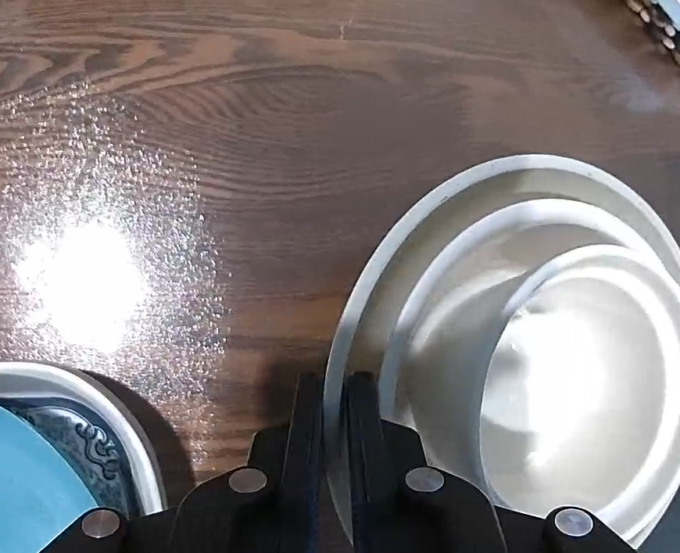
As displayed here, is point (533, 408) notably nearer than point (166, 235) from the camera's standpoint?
Yes

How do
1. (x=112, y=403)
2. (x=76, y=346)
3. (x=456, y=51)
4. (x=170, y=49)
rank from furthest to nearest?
(x=456, y=51), (x=170, y=49), (x=76, y=346), (x=112, y=403)

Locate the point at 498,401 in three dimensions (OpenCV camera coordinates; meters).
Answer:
(0.047, 0.037, 0.134)

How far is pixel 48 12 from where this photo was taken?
0.16 m

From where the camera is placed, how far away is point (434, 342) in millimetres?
120

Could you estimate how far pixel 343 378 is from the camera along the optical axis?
0.12 m

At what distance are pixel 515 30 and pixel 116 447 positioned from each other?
0.846ft

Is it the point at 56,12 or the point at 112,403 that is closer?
the point at 112,403

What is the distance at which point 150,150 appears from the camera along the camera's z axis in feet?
0.54

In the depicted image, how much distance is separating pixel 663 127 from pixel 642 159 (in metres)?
0.04

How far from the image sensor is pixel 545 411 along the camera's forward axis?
0.14 metres

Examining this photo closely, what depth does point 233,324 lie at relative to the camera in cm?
16.2

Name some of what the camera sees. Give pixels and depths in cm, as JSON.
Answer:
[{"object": "smaller bowl", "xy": [592, 376], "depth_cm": 13.4}, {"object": "white square dish", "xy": [59, 381], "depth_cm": 11.9}, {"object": "round wooden tabletop", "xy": [187, 39], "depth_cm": 17.4}, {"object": "wider bowl", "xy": [445, 290], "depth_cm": 12.1}]

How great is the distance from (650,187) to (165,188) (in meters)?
0.24

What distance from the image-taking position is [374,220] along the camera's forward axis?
0.591 feet

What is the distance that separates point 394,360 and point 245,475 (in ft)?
0.17

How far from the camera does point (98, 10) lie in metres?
0.17

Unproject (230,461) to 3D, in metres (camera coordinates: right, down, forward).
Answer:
(-0.038, 0.064, 0.154)
